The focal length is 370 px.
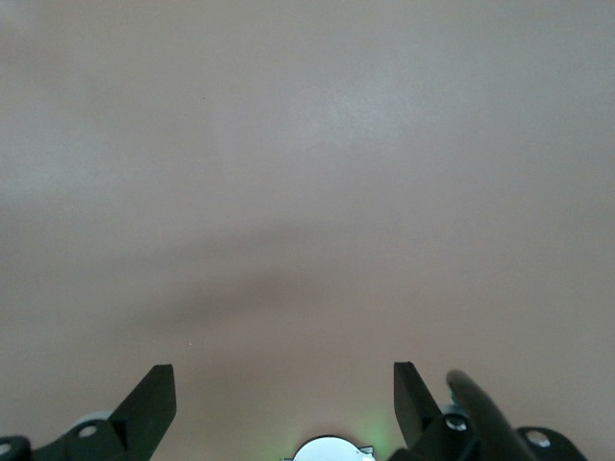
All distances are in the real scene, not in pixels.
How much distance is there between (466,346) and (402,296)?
164 mm

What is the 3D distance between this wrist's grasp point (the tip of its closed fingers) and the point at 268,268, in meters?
0.518

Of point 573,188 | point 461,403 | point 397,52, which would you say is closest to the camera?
point 461,403

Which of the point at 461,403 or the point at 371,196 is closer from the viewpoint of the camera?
the point at 461,403

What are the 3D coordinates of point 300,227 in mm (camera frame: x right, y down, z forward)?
(-17, -9, 663)

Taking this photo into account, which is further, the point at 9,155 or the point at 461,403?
the point at 9,155

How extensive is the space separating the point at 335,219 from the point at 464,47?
1.160 ft

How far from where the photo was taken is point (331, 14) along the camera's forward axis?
0.596 metres

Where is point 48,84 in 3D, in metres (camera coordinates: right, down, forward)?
(-0.438, -0.248, 0.616)

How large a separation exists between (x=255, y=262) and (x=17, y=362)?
1.671ft

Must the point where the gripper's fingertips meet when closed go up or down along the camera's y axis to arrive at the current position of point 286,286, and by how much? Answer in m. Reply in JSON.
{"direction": "down", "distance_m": 0.041}

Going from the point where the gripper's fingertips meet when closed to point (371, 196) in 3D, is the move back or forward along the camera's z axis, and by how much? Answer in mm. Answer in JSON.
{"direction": "forward", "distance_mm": 489}

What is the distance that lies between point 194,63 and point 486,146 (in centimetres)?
51.2

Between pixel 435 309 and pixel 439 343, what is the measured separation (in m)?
0.069

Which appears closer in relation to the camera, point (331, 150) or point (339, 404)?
point (331, 150)

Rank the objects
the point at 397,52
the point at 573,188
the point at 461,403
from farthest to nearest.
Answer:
1. the point at 573,188
2. the point at 397,52
3. the point at 461,403

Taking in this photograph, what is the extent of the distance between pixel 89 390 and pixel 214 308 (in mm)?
310

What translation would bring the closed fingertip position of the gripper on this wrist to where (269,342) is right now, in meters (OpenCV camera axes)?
(-0.066, 0.150, 0.542)

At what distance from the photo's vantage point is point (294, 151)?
637mm

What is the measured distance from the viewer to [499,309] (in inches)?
27.24

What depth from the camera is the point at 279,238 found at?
0.667 metres

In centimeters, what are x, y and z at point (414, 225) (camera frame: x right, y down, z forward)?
(18.6, -1.2, 66.2)

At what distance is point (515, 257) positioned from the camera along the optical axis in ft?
2.207

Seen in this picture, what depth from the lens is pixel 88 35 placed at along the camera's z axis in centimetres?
60.2

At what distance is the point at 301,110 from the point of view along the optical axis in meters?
0.625

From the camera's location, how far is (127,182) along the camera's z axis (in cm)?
64.8

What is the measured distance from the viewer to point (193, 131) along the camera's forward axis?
0.631 m
